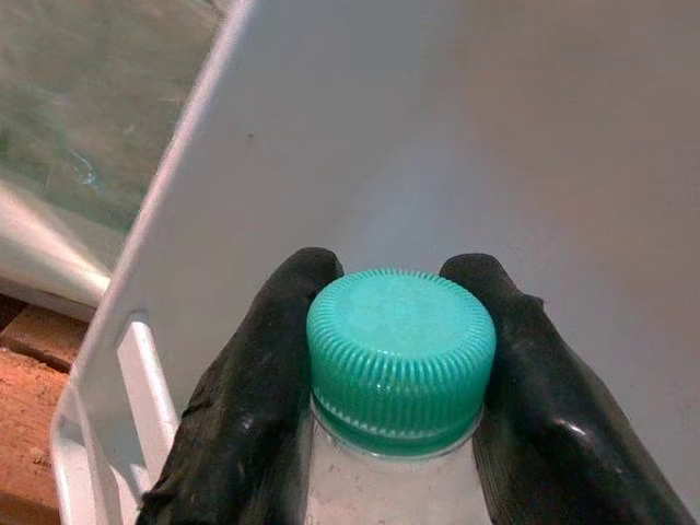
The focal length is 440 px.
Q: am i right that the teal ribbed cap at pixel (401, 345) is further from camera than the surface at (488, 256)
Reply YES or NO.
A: NO.
